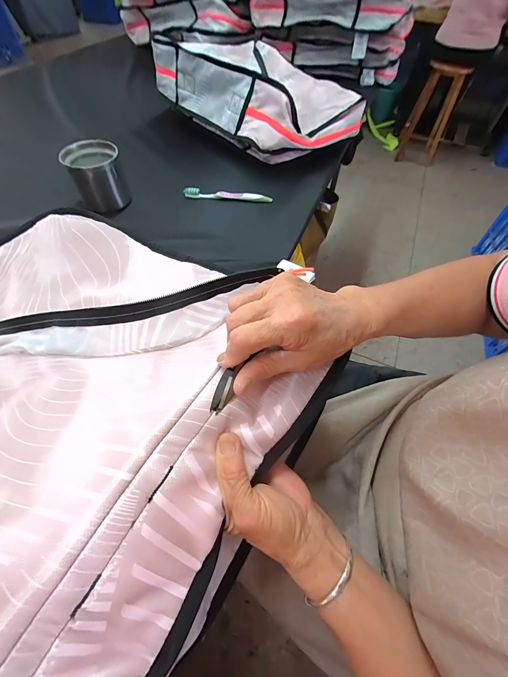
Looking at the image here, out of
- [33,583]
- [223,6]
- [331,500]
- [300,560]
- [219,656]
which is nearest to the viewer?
[33,583]

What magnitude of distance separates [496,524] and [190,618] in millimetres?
206

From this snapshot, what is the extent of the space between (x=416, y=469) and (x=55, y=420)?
310 millimetres

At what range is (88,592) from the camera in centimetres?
17.3

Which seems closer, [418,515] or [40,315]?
[418,515]

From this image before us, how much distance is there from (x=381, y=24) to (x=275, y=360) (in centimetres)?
128.7

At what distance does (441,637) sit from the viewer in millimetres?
196

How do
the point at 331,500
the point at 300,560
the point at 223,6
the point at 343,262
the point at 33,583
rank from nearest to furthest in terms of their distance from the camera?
the point at 33,583 → the point at 300,560 → the point at 331,500 → the point at 223,6 → the point at 343,262

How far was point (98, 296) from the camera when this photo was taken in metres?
0.352

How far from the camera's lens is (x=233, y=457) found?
8.72 inches

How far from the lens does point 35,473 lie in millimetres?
219

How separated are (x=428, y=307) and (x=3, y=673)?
397 millimetres

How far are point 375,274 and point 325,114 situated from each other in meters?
1.083

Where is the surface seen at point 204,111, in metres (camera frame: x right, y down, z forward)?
(-0.122, -0.562, 0.708)

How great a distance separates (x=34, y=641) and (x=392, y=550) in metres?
0.304

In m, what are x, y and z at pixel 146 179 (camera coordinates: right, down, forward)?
(-0.288, -0.428, 0.767)

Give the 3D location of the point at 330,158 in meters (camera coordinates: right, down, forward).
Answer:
(0.214, -0.503, 0.800)

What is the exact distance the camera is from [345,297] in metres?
0.258

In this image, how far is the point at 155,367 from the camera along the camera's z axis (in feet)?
0.825

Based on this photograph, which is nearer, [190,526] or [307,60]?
[190,526]

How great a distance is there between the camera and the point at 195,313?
0.888ft

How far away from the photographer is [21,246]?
0.409 m

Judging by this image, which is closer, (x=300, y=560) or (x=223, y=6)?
(x=300, y=560)
